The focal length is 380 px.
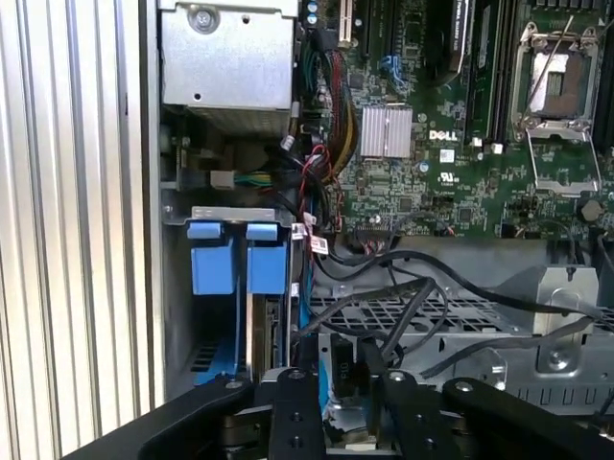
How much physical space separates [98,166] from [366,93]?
0.243 m

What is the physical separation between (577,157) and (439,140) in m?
0.136

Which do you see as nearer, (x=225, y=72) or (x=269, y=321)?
(x=225, y=72)

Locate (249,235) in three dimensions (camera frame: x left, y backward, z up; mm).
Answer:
(30, -201, 0)

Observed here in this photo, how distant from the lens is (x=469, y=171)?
0.349 meters

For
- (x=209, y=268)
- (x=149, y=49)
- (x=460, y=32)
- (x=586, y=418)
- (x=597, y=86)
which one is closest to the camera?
(x=149, y=49)

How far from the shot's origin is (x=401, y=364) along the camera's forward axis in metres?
0.280

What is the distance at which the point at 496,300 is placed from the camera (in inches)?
12.54

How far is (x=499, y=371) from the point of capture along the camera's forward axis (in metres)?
0.229

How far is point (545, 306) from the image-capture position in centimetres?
28.0

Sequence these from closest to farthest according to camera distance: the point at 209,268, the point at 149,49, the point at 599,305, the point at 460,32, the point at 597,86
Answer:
the point at 149,49, the point at 209,268, the point at 460,32, the point at 597,86, the point at 599,305

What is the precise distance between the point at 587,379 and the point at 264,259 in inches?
11.11

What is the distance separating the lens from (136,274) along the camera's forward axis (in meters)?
0.348

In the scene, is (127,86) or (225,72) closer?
(225,72)

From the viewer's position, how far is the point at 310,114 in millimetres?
322

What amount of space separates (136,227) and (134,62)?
143mm

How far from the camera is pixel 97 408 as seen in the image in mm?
362

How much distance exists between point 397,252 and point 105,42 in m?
0.313

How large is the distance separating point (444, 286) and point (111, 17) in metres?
0.386

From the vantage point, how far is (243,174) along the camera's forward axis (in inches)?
10.49

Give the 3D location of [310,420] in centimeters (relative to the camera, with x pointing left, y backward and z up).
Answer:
(-0.1, -8.9, -4.3)

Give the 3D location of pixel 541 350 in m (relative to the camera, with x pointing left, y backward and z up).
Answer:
(-0.182, -0.291, -0.089)

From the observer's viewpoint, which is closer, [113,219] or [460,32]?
[460,32]
